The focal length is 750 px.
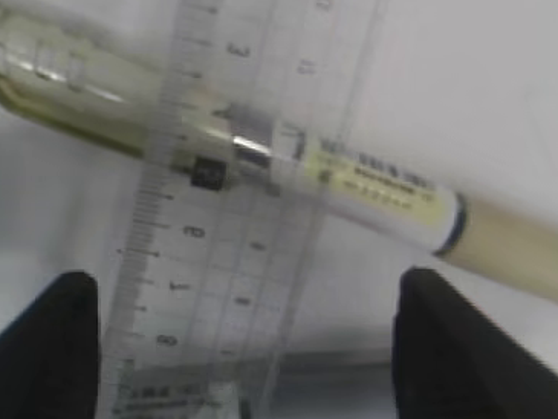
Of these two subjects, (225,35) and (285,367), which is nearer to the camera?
(225,35)

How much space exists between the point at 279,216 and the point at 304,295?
0.061 feet

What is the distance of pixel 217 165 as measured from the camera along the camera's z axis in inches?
4.75

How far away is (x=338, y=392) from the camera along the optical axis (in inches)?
5.47

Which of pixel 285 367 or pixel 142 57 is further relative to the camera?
pixel 285 367

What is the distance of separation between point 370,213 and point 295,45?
0.099 feet

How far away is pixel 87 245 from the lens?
0.430 ft

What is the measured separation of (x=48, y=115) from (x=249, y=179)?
34 millimetres

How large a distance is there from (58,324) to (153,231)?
3.0 cm

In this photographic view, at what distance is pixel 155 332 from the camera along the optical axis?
133mm

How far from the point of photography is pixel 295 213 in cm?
12.6

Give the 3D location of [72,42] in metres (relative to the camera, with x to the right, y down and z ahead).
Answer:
(-0.033, -0.027, 0.116)

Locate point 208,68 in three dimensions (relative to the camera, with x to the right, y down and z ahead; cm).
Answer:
(-1.1, -2.3, 12.0)

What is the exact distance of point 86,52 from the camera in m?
0.12

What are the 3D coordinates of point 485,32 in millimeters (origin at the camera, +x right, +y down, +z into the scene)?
(34, -29, 123)

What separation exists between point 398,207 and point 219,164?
30 mm

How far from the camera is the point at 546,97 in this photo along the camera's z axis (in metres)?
0.13

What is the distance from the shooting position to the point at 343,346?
141 millimetres

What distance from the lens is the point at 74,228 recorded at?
0.425 ft
